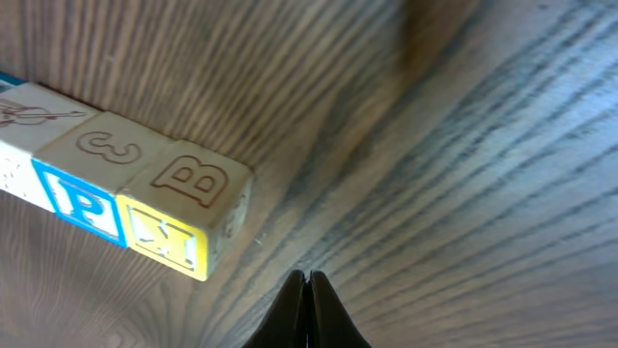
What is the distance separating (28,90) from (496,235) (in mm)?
167

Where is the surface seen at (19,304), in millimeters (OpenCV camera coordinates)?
(-345, 158, 374)

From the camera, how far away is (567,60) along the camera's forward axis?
0.062m

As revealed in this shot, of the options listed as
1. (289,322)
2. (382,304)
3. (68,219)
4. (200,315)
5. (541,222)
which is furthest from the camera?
(200,315)

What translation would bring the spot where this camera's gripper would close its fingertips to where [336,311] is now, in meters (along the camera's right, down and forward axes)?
(0.007, -0.005, -0.028)

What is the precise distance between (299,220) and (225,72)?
0.058m

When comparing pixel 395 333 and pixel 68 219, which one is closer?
pixel 68 219

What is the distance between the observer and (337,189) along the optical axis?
103 mm

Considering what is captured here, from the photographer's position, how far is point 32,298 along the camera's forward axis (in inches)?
13.26

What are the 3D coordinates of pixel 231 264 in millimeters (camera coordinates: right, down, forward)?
(-37, 45, 154)

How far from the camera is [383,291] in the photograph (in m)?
0.129

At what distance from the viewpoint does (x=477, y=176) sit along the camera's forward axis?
0.084 m

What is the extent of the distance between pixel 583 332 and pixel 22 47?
218 mm

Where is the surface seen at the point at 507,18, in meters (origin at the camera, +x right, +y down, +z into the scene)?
(0.040, -0.030, 0.061)

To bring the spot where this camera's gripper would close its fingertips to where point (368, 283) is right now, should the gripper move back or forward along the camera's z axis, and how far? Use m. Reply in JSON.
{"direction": "forward", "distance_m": 0.034}

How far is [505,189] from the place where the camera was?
8.4 cm

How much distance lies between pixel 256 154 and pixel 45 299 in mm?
360

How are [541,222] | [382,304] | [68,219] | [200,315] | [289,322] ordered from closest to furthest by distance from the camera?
[289,322] → [541,222] → [68,219] → [382,304] → [200,315]

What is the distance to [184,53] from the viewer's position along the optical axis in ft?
0.292

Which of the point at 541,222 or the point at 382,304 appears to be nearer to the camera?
the point at 541,222

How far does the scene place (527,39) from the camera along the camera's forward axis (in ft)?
0.205

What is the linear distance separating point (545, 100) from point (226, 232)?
0.093m

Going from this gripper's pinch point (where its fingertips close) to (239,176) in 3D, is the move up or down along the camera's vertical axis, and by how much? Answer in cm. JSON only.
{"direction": "up", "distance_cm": 3.4}

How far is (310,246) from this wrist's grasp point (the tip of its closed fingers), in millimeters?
32

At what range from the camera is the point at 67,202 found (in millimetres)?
101

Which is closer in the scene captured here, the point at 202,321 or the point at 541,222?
the point at 541,222

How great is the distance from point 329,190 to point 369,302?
64 millimetres
